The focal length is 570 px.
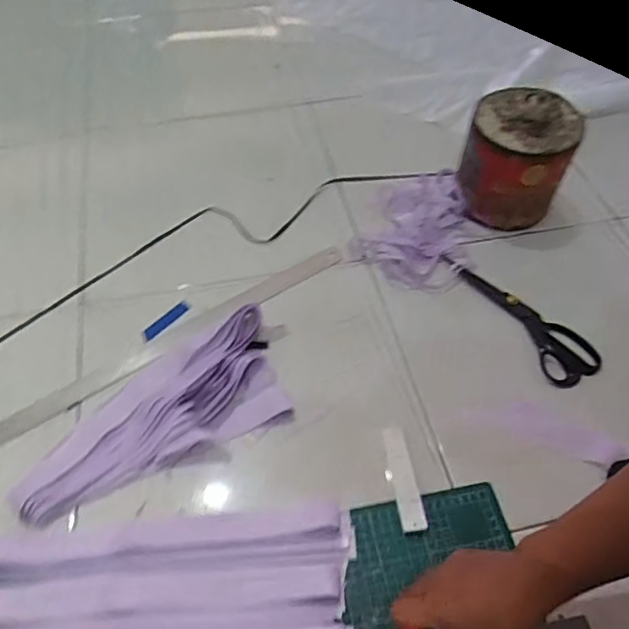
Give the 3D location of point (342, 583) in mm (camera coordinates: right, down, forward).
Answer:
(28, 266, 561)

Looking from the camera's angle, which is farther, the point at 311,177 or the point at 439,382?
the point at 311,177

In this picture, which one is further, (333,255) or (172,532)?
(333,255)

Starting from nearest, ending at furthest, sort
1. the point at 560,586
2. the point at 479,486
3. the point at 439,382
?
the point at 560,586 < the point at 479,486 < the point at 439,382

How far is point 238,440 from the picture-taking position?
642 mm

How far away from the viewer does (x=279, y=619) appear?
0.531 metres

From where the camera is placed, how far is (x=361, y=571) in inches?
22.31

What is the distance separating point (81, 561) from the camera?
0.562 m

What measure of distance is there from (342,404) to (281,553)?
18.5 centimetres

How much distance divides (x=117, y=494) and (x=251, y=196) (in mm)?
743

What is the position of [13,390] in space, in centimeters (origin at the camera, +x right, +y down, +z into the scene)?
(-35.7, 9.0, 67.3)

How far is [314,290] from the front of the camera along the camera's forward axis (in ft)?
2.550

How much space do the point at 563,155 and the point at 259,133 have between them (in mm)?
529

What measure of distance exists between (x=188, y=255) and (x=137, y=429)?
297 mm

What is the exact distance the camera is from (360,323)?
74.6 cm

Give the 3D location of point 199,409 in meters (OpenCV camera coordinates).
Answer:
(-0.131, 0.109, 0.648)

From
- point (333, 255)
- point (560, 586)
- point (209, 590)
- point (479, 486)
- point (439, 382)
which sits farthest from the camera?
point (333, 255)

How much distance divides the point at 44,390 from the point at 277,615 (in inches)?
15.02

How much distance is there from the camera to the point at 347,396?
0.686 meters

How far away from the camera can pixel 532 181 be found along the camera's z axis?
0.773m

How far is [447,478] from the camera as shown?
0.625 meters

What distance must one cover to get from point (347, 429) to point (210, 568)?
208 millimetres

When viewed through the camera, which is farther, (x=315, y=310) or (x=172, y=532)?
(x=315, y=310)
